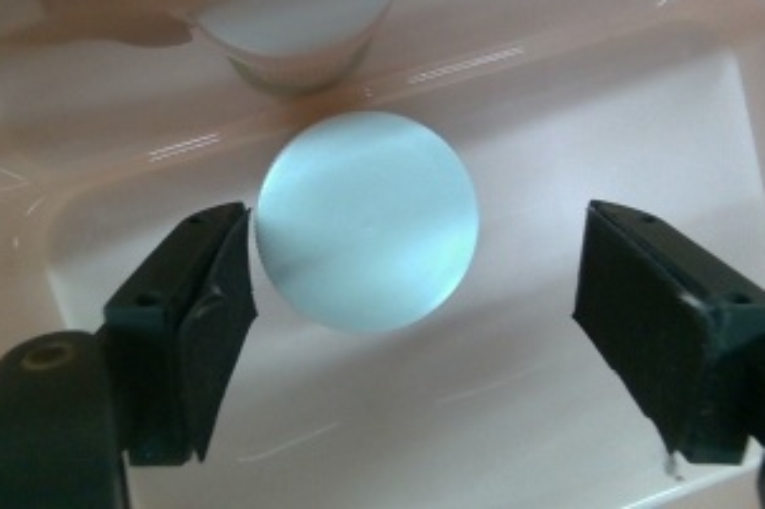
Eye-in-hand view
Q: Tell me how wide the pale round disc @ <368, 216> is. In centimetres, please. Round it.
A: Roughly 3 cm
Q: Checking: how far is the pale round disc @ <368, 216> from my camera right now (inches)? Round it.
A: Roughly 3 in
